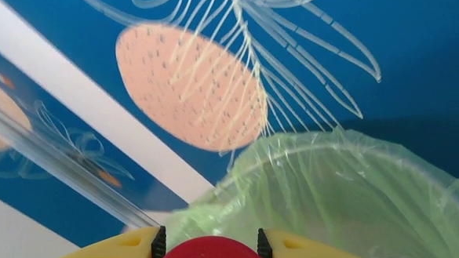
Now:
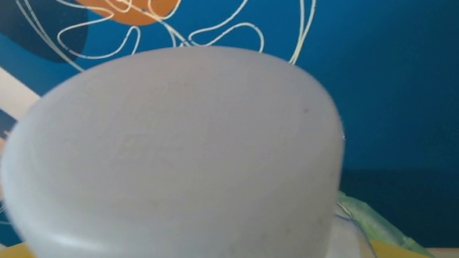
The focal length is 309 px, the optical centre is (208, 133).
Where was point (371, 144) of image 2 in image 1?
[411, 88]
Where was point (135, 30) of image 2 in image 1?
out of view
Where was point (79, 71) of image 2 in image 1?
out of view
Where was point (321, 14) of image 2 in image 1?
out of view
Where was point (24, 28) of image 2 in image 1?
out of view
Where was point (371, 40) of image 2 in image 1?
out of view
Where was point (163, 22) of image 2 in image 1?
out of view
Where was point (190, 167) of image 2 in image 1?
out of view
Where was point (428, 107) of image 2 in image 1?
out of view
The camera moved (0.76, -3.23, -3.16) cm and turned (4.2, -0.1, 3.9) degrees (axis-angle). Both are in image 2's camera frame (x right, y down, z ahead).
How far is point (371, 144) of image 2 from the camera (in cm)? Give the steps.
In image 1: (411, 88)
Lens distortion: small
Without the rotation = (411, 88) rotated by (-4.2, 0.1, -3.9) degrees = (407, 97)
Disparity in y = 97 - 144 = -47 px
Pixels from centre = 97 - 133 = -36 px
Depth = (focal length * move down - pixels from centre * move ahead) / disparity = (309 * (-3.23) - (-36) * (-3.16)) / (-47) = (-998.07 - 113.76) / (-47) = -1111.83 / (-47) = 23.7 cm
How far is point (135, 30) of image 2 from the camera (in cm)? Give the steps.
In image 1: out of view, so can't triangulate
Estimated depth ≈ 23.8 cm
